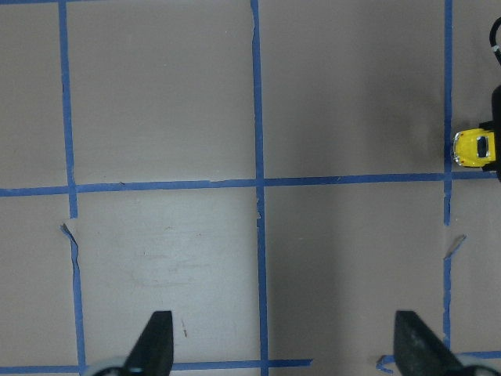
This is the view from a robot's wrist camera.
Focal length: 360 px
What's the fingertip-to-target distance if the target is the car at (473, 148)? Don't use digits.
Three hundred seventy-one millimetres
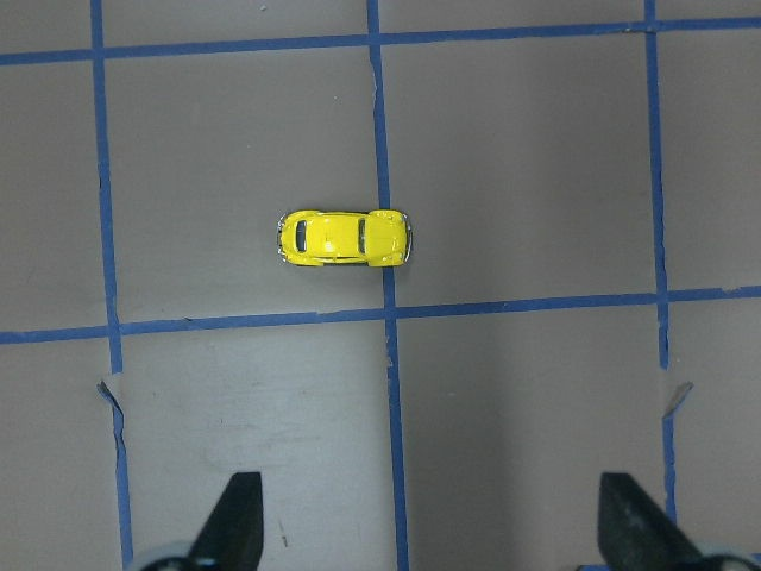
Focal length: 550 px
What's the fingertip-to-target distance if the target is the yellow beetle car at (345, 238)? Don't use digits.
Three hundred six millimetres
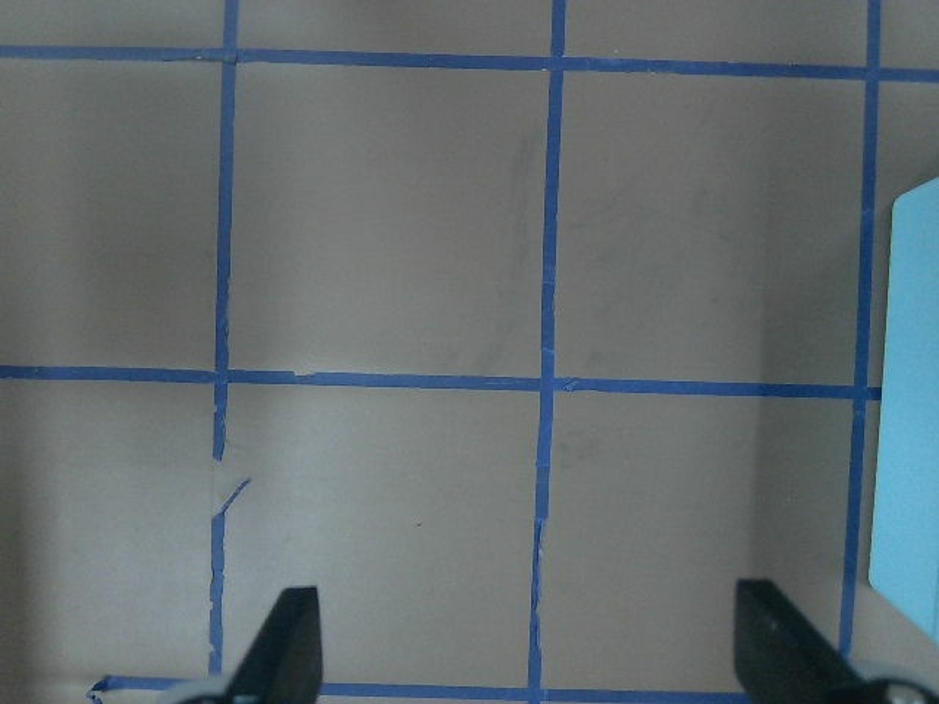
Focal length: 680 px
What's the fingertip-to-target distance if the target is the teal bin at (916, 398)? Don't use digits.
Four hundred thirty millimetres
